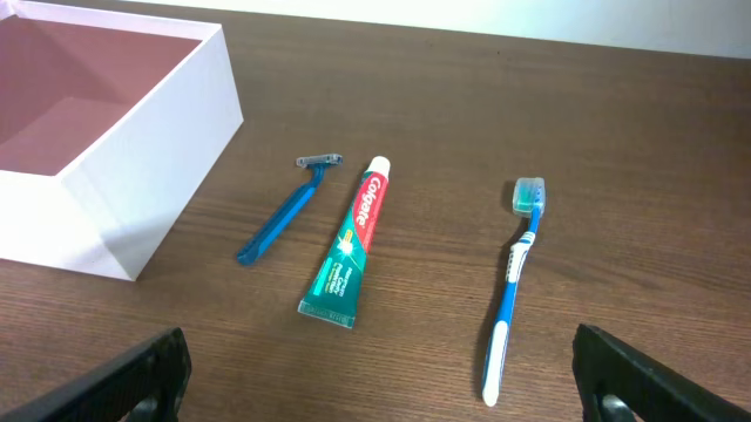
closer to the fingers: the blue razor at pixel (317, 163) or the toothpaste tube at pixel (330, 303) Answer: The toothpaste tube
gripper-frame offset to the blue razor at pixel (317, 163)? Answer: 0.050 m left / 0.031 m down / 0.248 m forward
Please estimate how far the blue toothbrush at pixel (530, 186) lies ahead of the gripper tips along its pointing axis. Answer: About 0.218 m
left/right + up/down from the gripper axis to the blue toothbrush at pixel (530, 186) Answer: 0.128 m right / 0.041 m down
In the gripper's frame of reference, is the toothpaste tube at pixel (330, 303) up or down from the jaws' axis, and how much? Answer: 0.080 m down
